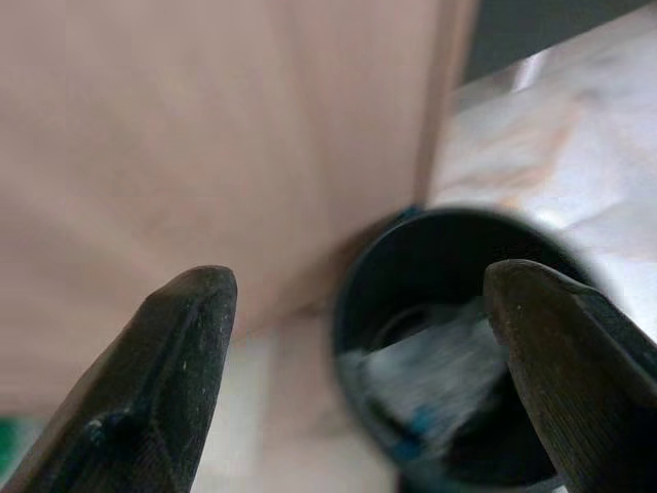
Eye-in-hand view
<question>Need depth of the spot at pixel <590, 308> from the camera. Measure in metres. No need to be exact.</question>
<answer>0.07 m</answer>
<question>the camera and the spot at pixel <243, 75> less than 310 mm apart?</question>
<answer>Yep</answer>
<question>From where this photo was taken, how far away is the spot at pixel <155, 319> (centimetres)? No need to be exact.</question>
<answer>7 cm</answer>
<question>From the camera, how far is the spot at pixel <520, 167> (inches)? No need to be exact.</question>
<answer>31 in</answer>
